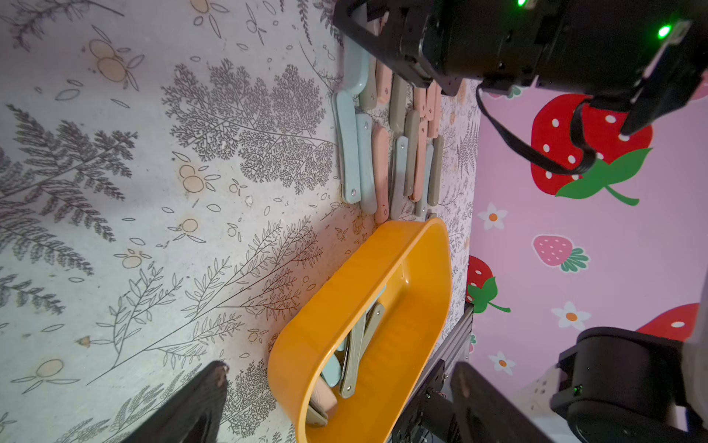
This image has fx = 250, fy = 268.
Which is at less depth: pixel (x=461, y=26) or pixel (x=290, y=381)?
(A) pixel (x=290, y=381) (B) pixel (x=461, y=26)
(B) pixel (x=461, y=26)
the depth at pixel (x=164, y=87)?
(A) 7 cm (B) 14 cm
(B) 14 cm
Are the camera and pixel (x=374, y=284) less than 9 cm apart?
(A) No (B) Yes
(A) No
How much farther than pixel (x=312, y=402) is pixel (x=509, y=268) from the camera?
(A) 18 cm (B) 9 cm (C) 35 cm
(C) 35 cm
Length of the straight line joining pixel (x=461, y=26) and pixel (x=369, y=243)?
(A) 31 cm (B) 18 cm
(B) 18 cm
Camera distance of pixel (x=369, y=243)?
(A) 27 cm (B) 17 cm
(A) 27 cm
